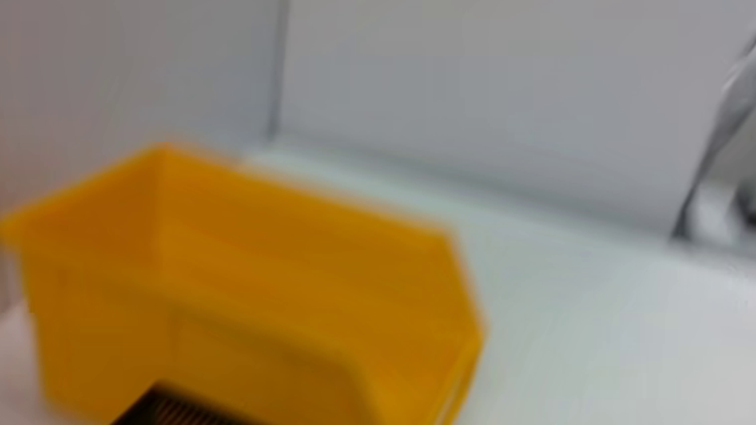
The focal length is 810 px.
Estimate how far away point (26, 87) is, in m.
0.465
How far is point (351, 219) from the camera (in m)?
0.448
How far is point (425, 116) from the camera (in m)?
0.806
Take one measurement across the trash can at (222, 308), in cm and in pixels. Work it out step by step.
Real size ≈ 24.8 cm
Edge pixels: (8, 214), (458, 411)
Size in the image = √((458 - 8)² + (411 - 214)²) = 491 px
